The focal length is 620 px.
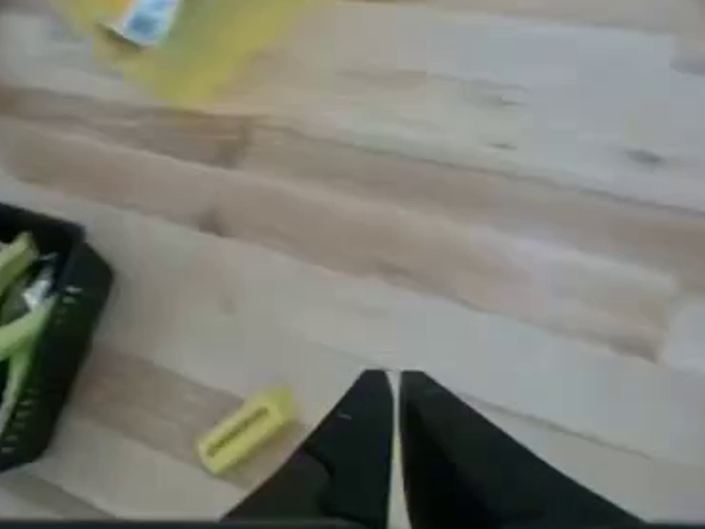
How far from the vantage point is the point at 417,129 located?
370mm

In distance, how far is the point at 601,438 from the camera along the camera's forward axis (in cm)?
29.6

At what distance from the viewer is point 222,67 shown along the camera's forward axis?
0.424 m

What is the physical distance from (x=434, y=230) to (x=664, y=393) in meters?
0.141

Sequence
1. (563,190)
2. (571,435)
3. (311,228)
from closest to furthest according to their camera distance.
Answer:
(571,435) → (563,190) → (311,228)

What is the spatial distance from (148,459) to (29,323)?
0.349 ft

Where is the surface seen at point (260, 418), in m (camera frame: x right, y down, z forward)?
(-0.051, 0.086, 0.338)

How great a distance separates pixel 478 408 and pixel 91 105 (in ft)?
1.131

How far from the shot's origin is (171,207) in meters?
0.403

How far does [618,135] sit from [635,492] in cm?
18.2

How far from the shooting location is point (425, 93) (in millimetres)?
375

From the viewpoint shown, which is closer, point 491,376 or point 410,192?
point 491,376

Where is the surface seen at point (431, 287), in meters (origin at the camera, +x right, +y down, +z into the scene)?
(0.043, 0.013, 0.340)

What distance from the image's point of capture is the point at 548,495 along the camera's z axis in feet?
0.206

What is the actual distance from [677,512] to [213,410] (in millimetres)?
244

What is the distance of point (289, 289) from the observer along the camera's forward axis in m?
0.364

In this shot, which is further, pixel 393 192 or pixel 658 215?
pixel 393 192

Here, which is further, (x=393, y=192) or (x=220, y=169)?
(x=220, y=169)

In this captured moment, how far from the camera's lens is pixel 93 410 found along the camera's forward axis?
37.7cm

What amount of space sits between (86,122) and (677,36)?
0.385 meters

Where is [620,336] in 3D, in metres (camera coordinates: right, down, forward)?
(0.133, 0.036, 0.307)

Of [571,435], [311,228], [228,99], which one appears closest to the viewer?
[571,435]

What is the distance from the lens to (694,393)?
0.291 meters
